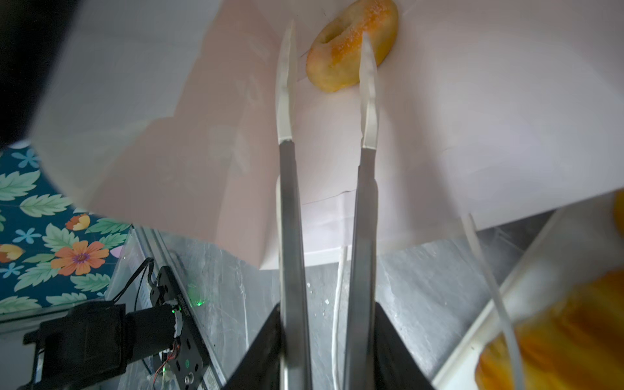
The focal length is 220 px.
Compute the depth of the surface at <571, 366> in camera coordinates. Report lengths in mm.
Roughly 104 millimeters.
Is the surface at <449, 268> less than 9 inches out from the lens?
yes
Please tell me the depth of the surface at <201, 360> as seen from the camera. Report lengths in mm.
Around 309 millimeters.
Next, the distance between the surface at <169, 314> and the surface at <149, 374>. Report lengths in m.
Around 0.142 meters, point to point.
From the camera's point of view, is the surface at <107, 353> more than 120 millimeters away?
yes
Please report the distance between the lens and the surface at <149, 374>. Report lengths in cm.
The camera is 38.4 centimeters from the surface at <149, 374>.
